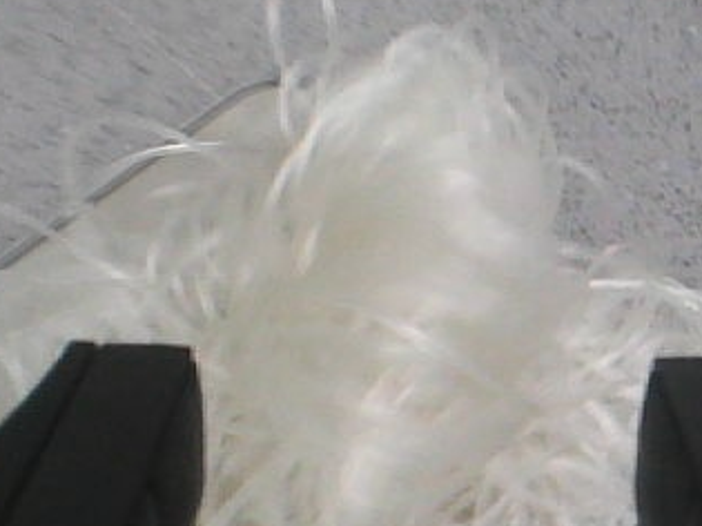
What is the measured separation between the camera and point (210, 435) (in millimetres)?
256

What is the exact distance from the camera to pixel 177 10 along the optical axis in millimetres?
353

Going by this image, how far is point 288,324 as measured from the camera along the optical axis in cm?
26.9

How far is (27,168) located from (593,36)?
19.1cm

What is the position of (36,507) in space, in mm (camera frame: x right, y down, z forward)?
(-24, 18, 88)

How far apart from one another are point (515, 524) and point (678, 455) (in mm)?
172

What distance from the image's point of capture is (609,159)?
0.350 m

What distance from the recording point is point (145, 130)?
33.0 centimetres

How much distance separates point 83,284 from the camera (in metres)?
0.284

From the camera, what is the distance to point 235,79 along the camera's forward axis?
34.4 centimetres

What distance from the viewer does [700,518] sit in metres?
0.091

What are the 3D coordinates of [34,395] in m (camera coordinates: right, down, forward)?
(-0.029, 0.012, 0.105)

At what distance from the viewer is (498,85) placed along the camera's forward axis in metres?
0.355

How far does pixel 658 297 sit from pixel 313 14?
0.145 meters

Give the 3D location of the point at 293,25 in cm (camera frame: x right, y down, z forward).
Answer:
(-1.9, -7.8, 35.7)
